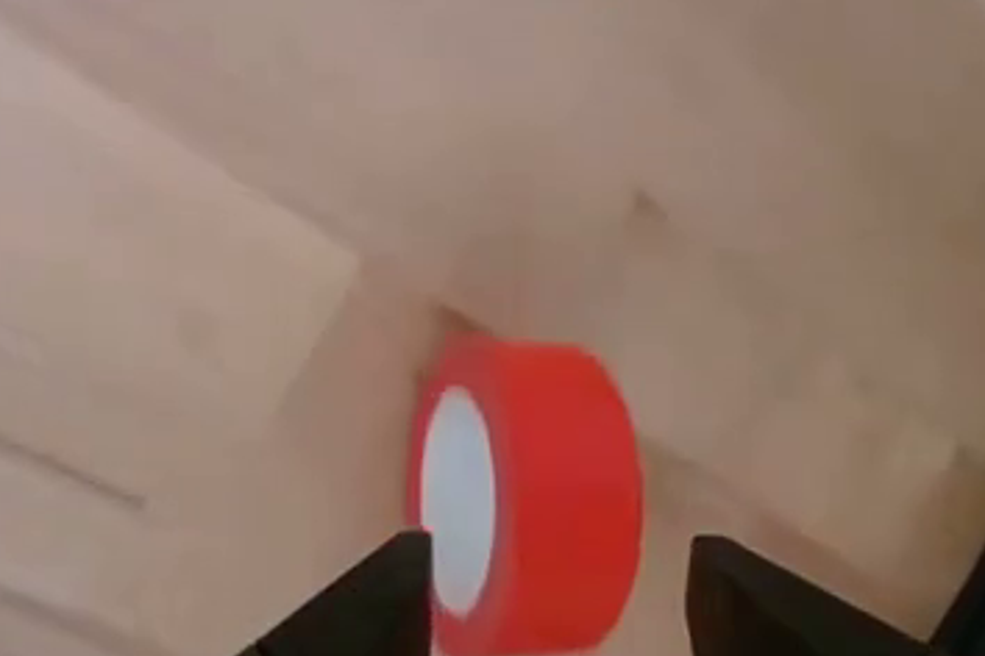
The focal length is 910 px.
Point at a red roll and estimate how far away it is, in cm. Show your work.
Pixel: (524, 443)
Opposite edges: (524, 343), (524, 654)
Apparent size = 654 - 343 = 311 px
Physical size: about 5.6 cm
Depth = focal length * physical size / apparent size = 910 * 5.6 / 311 = 16.4 cm
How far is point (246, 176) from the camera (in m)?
0.18
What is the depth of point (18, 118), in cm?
16.3
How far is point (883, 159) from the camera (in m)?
0.23
